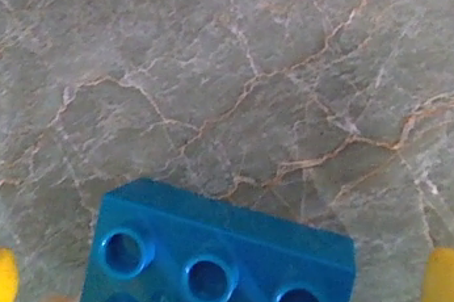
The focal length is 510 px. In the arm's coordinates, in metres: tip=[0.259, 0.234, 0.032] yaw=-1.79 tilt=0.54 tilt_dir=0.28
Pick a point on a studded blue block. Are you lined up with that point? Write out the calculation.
Studded blue block: pixel (211, 289)
Where the gripper would land: (221, 274)
Error right in the picture ≈ -0.001 m
Error up in the picture ≈ -0.001 m
Picture right, in the arm's axes = (cos(yaw), sin(yaw)) = (cos(-1.79), sin(-1.79)) = (-0.217, -0.976)
Picture up, in the arm's axes = (-sin(yaw), cos(yaw)) = (0.976, -0.217)
Move = error right * picture right + error up * picture up = -0.001 * (-0.217, -0.976) + (-0.001) * (0.976, -0.217) = (-0.001, 0.001) m
Target = tip + move = (0.259, 0.234) + (-0.001, 0.001) = (0.258, 0.235) m
Length of the move = sqrt((-0.001)^2 + 0.001^2) = 0.001 m
Lined up (within 0.02 m)? 0.001 < 0.02, so yes
